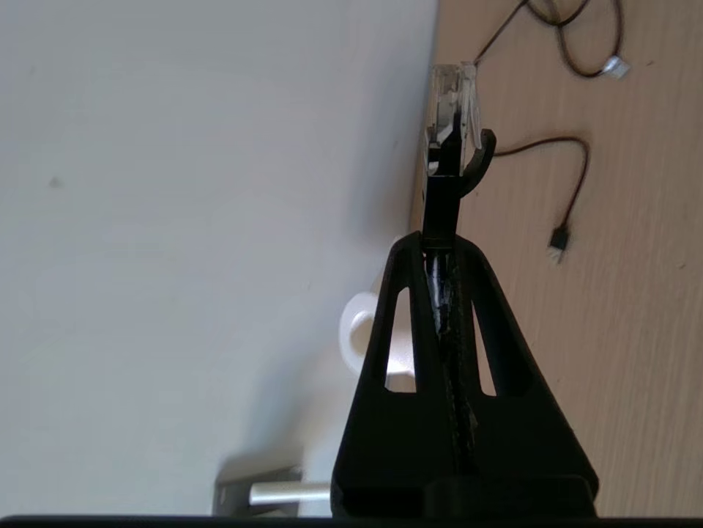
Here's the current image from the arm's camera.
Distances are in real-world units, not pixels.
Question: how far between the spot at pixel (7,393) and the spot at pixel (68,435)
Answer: 0.053m

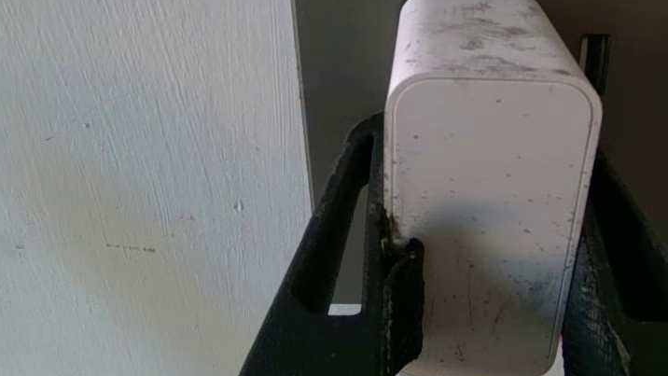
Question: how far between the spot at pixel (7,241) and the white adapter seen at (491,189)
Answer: 0.135m

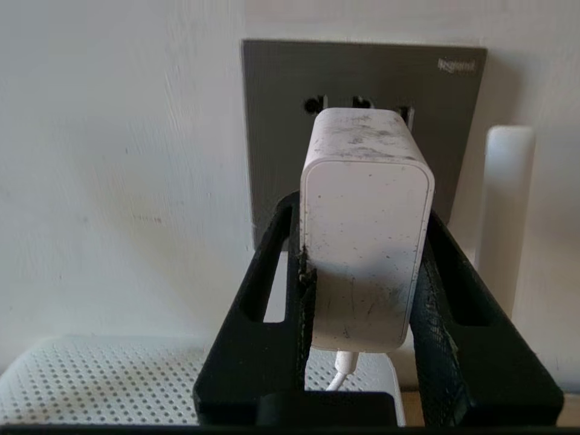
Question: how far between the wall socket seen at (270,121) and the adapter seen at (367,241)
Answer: 0.082m

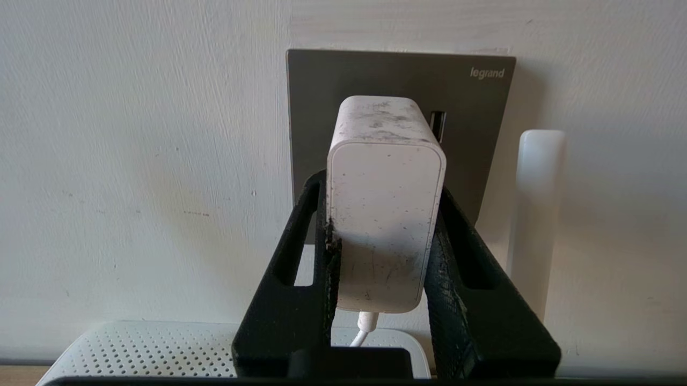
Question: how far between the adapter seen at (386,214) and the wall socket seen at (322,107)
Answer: 0.069m

